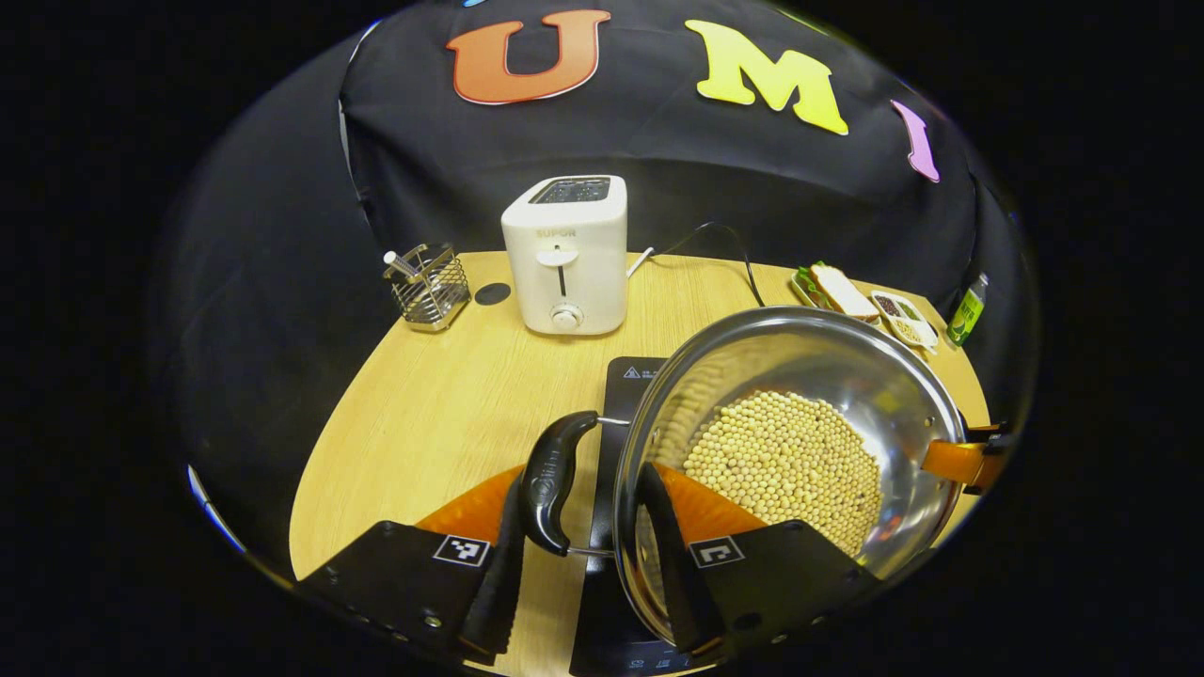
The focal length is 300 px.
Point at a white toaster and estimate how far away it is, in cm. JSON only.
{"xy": [566, 219], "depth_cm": 22.8}
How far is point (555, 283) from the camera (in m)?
0.27
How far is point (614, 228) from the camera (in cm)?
23.9
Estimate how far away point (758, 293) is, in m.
0.40
